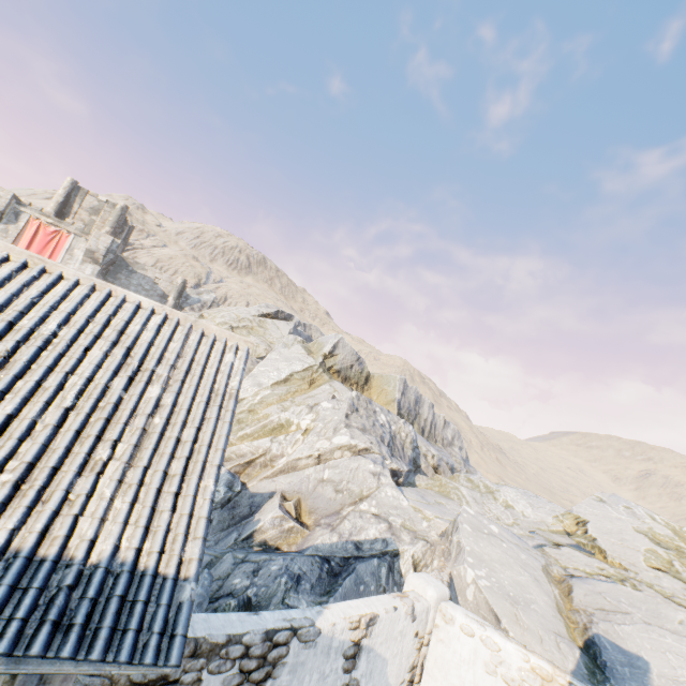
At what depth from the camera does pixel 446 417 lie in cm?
7069

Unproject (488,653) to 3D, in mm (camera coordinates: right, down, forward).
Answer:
(2613, 5584, 6172)

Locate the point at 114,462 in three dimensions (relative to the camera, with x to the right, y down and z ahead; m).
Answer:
(-2.37, 1.24, 3.55)

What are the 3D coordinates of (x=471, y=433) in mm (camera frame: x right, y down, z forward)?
(26771, 18930, 71688)

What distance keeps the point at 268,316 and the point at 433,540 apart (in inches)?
1295

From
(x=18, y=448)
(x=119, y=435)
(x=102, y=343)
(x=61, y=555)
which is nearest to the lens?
(x=61, y=555)

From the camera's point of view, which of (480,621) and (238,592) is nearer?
(480,621)

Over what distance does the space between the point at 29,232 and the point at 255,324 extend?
65.8 feet

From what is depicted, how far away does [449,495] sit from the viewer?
62.4ft

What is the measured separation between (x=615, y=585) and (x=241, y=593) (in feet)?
31.2

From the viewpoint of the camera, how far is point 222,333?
5422 mm

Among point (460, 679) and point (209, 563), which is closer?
point (460, 679)

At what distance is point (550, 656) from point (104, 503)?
28.6 ft

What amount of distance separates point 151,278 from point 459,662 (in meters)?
38.6

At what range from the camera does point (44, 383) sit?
365cm

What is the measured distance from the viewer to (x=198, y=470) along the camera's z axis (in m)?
3.91

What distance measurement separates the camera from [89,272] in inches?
1208

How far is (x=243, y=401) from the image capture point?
2486 centimetres

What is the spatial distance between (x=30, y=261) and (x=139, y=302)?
132 cm

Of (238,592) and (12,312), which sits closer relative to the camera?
(12,312)

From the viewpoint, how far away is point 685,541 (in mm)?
13164

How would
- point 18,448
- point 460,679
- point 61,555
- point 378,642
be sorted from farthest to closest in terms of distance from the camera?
point 460,679 → point 378,642 → point 18,448 → point 61,555

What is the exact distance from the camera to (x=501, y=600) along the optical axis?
7.95 meters
